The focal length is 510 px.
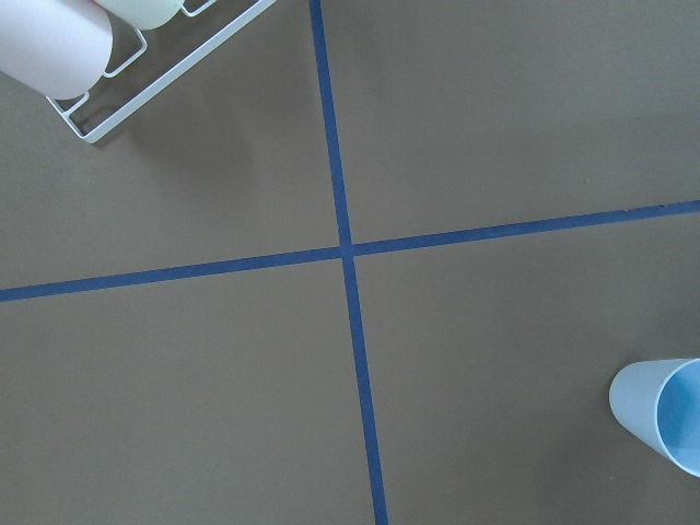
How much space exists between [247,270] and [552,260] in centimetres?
25.3

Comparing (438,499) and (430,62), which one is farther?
(430,62)

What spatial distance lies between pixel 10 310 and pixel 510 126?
446 millimetres

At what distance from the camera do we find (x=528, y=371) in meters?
0.414

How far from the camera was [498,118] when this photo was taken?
430 millimetres

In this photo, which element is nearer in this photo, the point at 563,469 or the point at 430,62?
the point at 563,469

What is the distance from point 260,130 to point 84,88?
135mm

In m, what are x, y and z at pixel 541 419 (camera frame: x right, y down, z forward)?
(0.155, 0.125, 0.411)

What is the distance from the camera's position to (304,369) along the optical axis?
416 mm

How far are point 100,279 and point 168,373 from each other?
0.098m

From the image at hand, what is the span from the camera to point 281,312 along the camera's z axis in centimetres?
42.0

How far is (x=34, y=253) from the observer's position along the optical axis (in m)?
0.427

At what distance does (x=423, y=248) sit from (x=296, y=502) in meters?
0.230

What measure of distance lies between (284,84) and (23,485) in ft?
1.297

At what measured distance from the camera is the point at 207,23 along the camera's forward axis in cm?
43.5

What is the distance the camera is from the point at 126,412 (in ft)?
1.363

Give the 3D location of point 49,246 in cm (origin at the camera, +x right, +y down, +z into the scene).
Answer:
(-25.3, -1.6, 42.7)

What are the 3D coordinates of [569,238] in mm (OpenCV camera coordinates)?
(181, -22, 422)

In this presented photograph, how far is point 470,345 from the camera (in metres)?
0.416

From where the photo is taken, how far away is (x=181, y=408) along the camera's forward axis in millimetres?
415
